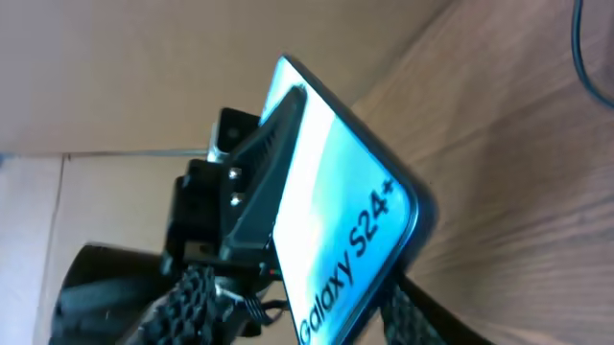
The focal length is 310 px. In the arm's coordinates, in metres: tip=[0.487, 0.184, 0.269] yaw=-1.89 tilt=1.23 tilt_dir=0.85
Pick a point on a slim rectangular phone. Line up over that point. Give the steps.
Slim rectangular phone: pixel (335, 200)
Spot straight below the gripper: (335, 280)
Gap right in the picture ≈ -0.009 m
Gap up in the picture ≈ 0.024 m
Picture right, in the arm's axes = (cos(yaw), sin(yaw)) = (cos(-1.89), sin(-1.89)) = (-0.314, -0.949)
Picture up, in the arm's axes = (-sin(yaw), cos(yaw)) = (0.949, -0.314)
Move = gap right × picture right + gap up × picture up = -0.009 × (-0.314, -0.949) + 0.024 × (0.949, -0.314) = (0.026, 0.001) m
Target = tip + move = (0.487, 0.184) + (0.026, 0.001) = (0.513, 0.185) m
Length of the move = √(0.026² + 0.001²) = 0.026 m
Lined up already (within 0.02 m)? 0.026 ≥ 0.02, so no
